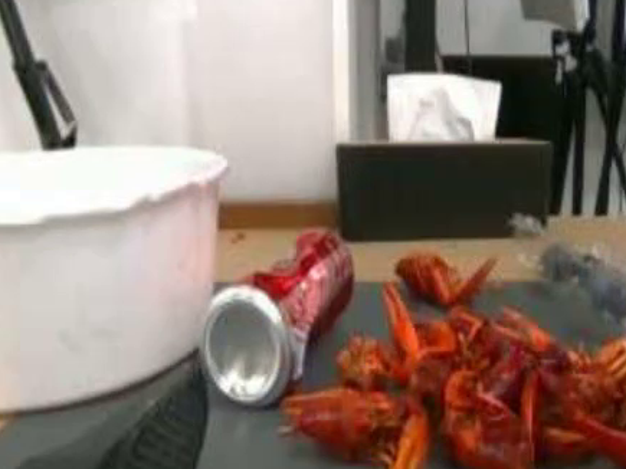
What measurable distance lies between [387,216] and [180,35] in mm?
297

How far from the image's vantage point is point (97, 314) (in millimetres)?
426

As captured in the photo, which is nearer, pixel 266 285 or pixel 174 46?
pixel 266 285

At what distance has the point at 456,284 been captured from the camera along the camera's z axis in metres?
0.55

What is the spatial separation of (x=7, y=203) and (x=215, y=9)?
30.3 cm

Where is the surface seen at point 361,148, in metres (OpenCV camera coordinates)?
(0.054, -0.066, 0.735)

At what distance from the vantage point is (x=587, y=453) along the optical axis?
323 mm

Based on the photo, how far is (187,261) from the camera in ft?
1.53

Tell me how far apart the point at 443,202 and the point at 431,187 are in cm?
1.8

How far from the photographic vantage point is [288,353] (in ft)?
1.34

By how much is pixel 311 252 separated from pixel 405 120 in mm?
351

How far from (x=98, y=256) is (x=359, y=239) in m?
0.38

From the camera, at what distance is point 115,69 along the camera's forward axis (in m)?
0.87

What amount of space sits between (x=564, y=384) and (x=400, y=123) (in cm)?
46.1

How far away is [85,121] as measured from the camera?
88.5cm

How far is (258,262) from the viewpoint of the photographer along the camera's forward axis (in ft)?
2.31

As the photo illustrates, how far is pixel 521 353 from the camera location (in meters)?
0.39

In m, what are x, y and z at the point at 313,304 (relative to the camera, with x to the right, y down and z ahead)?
(0.002, 0.033, 0.449)

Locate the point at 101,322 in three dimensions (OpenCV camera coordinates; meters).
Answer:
(-0.119, 0.039, 0.428)
